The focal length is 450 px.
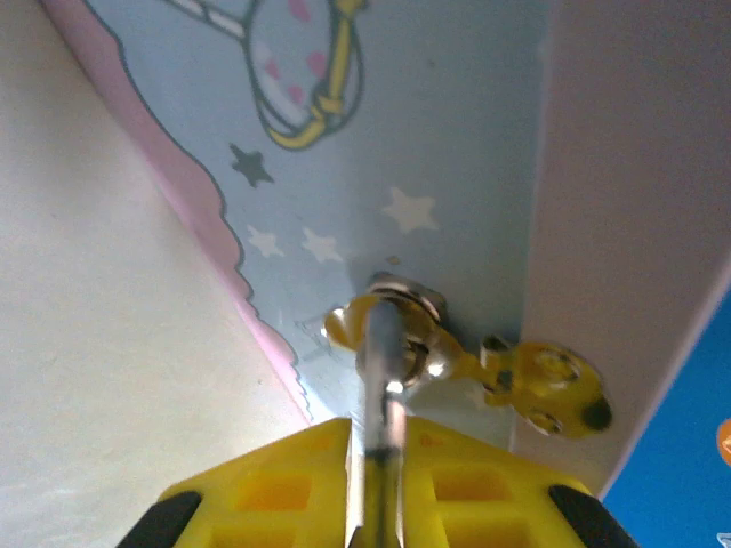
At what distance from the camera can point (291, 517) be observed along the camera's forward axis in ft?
0.191

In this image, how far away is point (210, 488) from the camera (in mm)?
64

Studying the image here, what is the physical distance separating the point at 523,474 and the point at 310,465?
3.3 cm

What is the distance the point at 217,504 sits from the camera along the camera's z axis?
0.199 ft

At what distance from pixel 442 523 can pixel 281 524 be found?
0.82 inches

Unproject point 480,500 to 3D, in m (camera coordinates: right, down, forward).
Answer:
(0.018, 0.036, 0.071)

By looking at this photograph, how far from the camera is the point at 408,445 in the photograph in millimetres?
77

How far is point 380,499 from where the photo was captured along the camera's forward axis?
0.072 m

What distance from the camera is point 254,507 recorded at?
0.066 meters

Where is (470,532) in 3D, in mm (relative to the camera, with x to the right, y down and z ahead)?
(14, 34, 58)

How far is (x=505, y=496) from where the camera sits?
0.066 m

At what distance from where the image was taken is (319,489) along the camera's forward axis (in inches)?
2.53

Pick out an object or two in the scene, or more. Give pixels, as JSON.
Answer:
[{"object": "silver shackle", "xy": [384, 376]}, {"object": "gold hasp", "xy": [538, 383]}]
